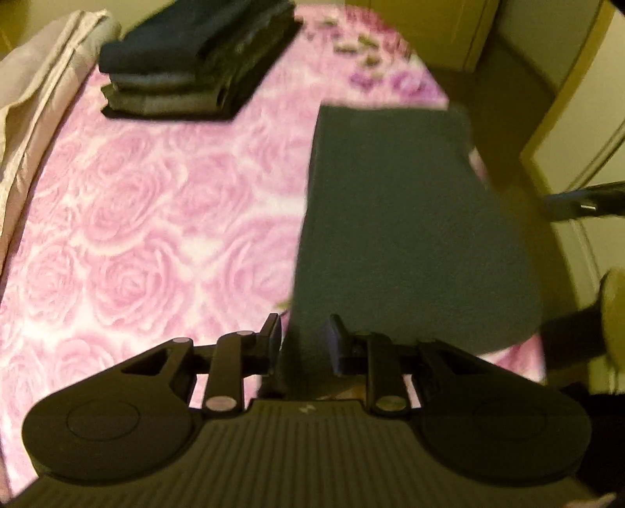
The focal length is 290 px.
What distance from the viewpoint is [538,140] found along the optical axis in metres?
1.065

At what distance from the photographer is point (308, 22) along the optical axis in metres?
0.471

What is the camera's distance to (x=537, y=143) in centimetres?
108.2

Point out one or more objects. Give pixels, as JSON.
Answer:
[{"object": "dark garment", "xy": [399, 219]}]

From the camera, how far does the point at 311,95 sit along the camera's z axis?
0.357 metres

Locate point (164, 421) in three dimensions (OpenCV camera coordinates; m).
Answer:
(-0.031, 0.035, 0.050)

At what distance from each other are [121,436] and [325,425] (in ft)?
0.150

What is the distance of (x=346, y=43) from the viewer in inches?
16.99

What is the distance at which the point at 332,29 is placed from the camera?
458 millimetres

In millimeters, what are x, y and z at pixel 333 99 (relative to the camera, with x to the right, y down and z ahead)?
(32, -214, 356)

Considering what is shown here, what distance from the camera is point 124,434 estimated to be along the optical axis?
46 millimetres

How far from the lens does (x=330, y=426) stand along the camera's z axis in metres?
0.051
